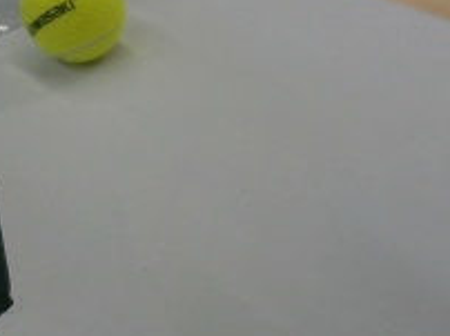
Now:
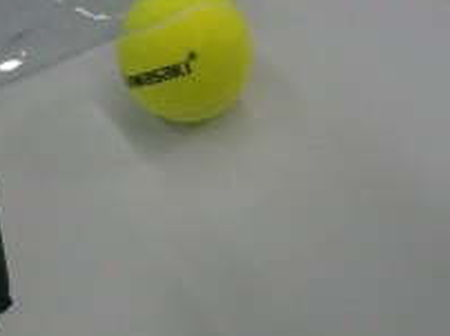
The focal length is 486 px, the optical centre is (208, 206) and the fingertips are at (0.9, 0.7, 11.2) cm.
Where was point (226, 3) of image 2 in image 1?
out of view
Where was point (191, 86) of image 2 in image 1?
[76, 19]
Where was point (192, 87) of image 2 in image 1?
[78, 21]
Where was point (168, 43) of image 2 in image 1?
out of view
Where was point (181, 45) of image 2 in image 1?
out of view
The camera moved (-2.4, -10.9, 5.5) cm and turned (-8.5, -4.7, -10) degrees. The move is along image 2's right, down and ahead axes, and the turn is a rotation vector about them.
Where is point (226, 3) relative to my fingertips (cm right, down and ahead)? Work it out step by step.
In image 1: out of view, so can't triangulate
Depth ≈ 22.3 cm
Right of the camera = (x − centre x) × depth ÷ focal length = (226 − 208) × 22.3 ÷ 486 = 0.8 cm
Down from the camera = (y − centre y) × depth ÷ focal length = (3 − 206) × 22.3 ÷ 486 = -9.3 cm
From the fingertips = (right, down, depth) − fingertips = (0.8, -9.3, 22.3) − (0.9, 0.7, 11.2) = (-0.1, -10.0, 11.1) cm
Would closing now pinch that exact spot? no
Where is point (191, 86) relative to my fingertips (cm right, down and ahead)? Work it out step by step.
In image 1: (76, 19)
Lens distortion: small
Corrected for the turn = (76, 19) rotated by (8.5, 4.7, 10) degrees = (152, -84)
Disparity in y = -84 − 86 = -170 px
Pixels from centre = -84 − 206 = -290 px
Depth = (focal length × move down − pixels from centre × move ahead) ÷ disparity = (486 × (-10.9) − (-290) × 5.5) ÷ (-170) = (-5297.4 − (-1595)) ÷ (-170) = -3702.4 ÷ (-170) = 21.8 cm
Right of the camera = (x − centre x) × depth ÷ focal length = (191 − 208) × 21.8 ÷ 486 = -0.8 cm
Down from the camera = (y − centre y) × depth ÷ focal length = (86 − 206) × 21.8 ÷ 486 = -5.4 cm
From the fingertips = (right, down, depth) − fingertips = (-0.8, -5.4, 21.8) − (0.9, 0.7, 11.2) = (-1.7, -6.1, 10.6) cm
Would closing now pinch that exact spot? no
